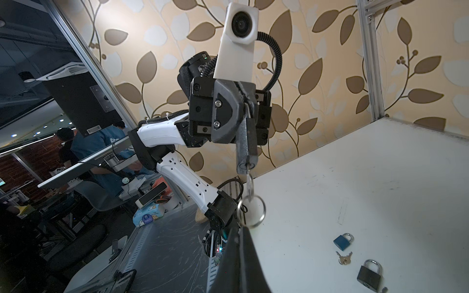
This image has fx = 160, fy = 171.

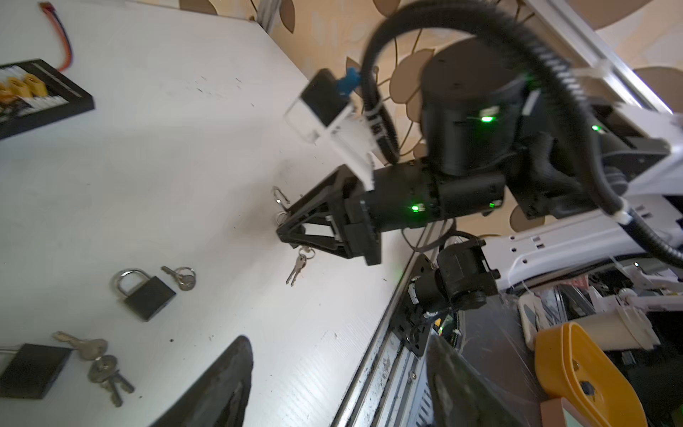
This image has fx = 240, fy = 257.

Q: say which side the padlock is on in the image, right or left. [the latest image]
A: Left.
